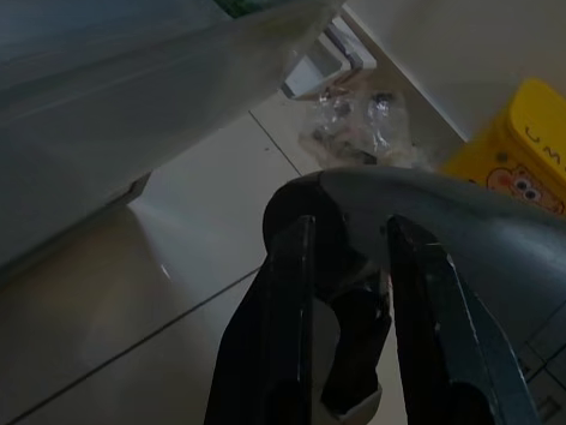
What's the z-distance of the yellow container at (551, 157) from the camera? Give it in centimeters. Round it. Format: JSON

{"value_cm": 72}

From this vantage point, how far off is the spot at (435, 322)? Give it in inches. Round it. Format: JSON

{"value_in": 3}

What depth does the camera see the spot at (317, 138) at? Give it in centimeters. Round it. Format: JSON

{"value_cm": 91}

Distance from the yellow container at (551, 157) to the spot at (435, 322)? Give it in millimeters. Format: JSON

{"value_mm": 764}

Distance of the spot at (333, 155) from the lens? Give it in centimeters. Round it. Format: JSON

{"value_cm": 91}

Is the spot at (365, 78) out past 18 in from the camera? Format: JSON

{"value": true}

